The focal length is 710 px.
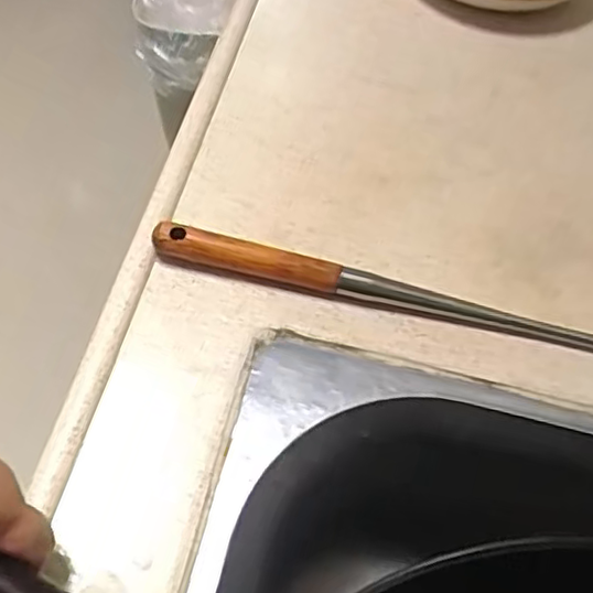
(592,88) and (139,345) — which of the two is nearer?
(139,345)

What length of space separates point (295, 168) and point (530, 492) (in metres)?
0.272

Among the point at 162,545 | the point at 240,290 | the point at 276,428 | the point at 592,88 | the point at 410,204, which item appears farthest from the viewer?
the point at 592,88

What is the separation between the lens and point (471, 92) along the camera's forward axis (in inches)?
22.93

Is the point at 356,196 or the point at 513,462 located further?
the point at 356,196

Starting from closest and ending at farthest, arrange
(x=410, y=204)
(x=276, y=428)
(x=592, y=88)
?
(x=276, y=428)
(x=410, y=204)
(x=592, y=88)

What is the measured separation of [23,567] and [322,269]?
0.240 metres

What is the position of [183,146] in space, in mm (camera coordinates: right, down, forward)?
(-83, -111, 513)

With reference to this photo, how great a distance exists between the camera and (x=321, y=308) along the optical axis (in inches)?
17.85

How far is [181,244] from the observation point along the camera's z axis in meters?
0.447

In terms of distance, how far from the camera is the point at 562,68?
1.972 ft

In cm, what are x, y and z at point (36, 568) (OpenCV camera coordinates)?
(-12.0, 12.6, 32.0)

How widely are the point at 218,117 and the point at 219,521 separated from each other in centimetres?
30.6

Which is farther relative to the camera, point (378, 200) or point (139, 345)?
point (378, 200)

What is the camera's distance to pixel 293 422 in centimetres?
41.3

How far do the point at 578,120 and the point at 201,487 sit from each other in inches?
15.40

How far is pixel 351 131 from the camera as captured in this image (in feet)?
1.804

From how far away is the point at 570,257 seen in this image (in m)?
0.497

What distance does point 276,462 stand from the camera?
404 mm

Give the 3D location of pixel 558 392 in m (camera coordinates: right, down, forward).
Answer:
(0.160, 0.059, 0.446)

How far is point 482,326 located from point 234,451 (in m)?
0.179

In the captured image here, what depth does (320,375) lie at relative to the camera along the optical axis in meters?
0.433

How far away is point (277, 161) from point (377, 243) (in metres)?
0.106
